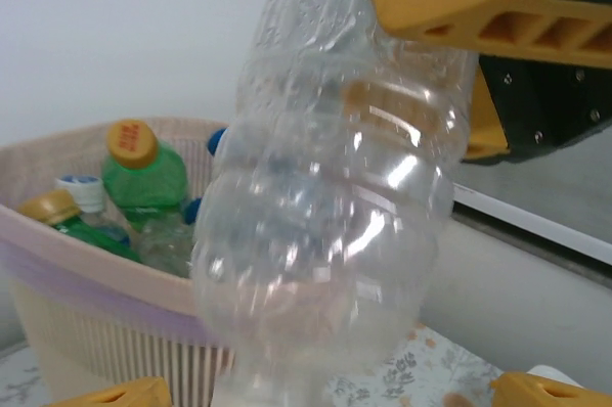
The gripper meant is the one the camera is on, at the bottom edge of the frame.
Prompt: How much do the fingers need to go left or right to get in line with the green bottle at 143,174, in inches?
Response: 5.2 to the left

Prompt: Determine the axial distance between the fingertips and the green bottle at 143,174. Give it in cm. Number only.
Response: 21.0

